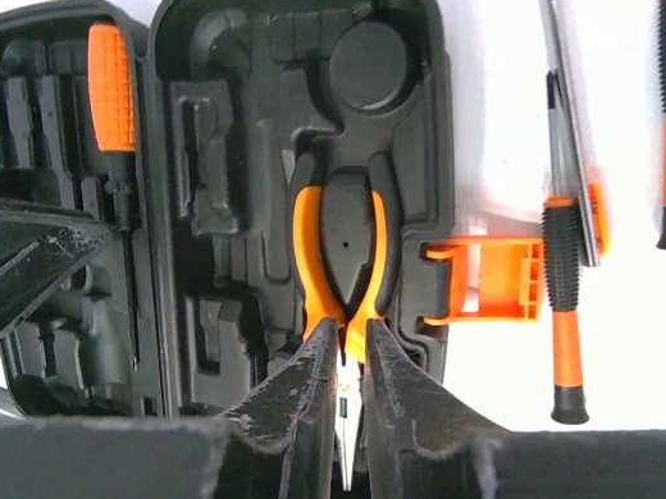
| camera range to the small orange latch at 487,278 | 21.4 cm. |
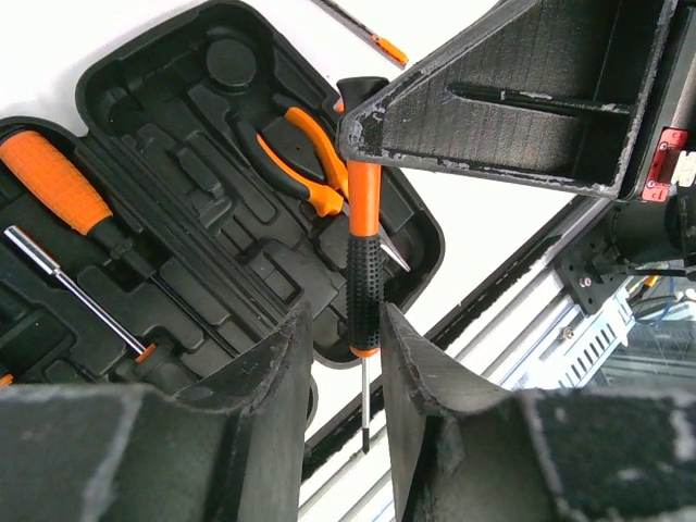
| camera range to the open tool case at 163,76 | 29.1 cm. |
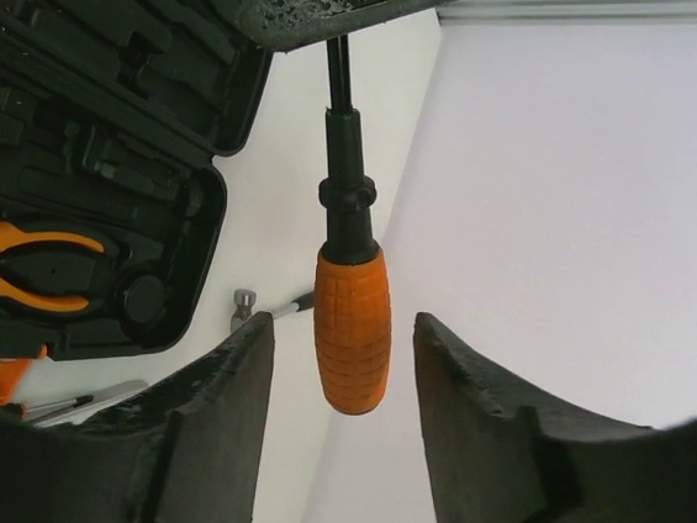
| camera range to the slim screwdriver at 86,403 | 33.1 cm. |
